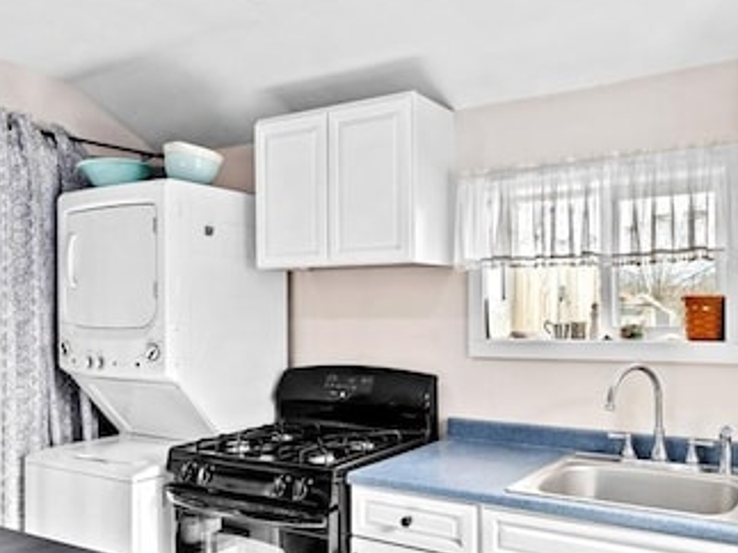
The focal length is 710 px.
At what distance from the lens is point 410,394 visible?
2.84 metres

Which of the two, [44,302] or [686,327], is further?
[44,302]

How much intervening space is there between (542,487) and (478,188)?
1.10 metres

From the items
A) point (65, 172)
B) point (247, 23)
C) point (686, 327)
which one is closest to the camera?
point (686, 327)

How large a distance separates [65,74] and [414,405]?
2.08 m

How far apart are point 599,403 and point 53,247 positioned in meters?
2.35

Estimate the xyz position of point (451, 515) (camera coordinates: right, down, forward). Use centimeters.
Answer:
(25, 70, 204)

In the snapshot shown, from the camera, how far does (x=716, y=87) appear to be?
2206 millimetres

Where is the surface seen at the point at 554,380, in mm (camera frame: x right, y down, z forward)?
(681, 380, 2527)

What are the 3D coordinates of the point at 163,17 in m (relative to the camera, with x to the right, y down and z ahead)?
(-0.72, -0.93, 2.75)

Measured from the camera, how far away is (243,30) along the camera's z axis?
9.11ft

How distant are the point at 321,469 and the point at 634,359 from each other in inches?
43.4

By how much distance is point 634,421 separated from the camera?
91.8 inches

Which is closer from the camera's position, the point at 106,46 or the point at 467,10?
the point at 467,10

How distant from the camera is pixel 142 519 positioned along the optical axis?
2655 millimetres

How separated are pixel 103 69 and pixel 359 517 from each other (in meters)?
2.19

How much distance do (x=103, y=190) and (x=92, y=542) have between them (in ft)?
4.44

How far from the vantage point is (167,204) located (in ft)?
9.43

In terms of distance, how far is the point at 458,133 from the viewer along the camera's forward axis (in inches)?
111

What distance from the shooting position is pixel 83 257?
311 cm

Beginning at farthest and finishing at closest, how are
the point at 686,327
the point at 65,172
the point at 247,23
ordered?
1. the point at 65,172
2. the point at 247,23
3. the point at 686,327

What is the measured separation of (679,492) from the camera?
2105 millimetres
